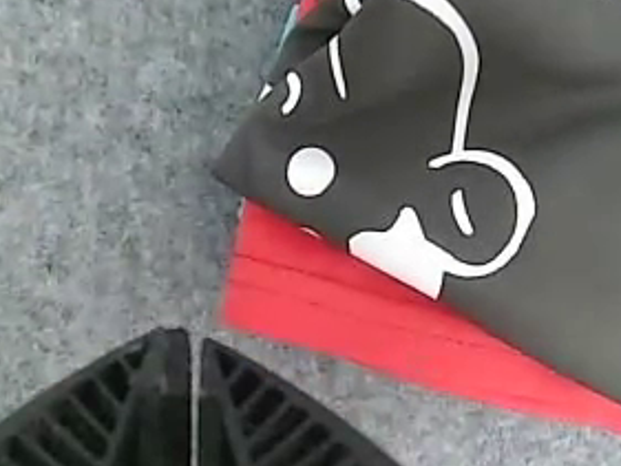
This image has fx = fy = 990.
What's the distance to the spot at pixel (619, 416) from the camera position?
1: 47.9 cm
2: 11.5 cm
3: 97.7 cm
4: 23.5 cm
4: 23.5 cm
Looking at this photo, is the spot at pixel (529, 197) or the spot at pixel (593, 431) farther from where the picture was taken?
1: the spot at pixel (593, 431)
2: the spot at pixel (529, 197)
1: the spot at pixel (593, 431)
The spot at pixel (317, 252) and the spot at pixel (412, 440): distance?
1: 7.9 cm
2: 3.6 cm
1: 7.9 cm
